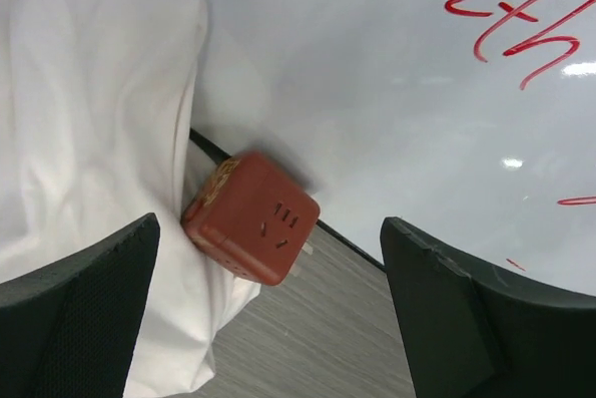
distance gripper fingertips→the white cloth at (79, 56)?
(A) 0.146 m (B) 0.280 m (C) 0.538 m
A

